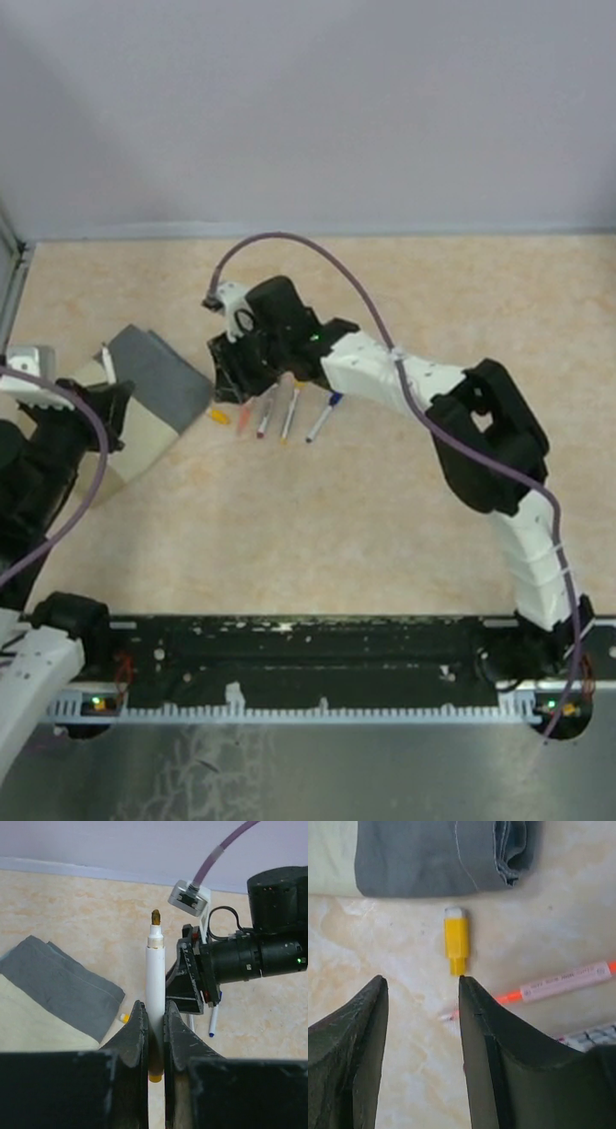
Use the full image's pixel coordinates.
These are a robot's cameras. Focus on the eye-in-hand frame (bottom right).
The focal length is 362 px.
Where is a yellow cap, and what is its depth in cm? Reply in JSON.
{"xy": [455, 940], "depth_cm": 21.5}
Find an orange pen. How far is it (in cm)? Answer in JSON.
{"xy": [572, 977], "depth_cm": 19.7}
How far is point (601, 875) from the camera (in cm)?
19.9
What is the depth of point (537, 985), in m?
0.204
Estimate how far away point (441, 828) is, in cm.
19.1
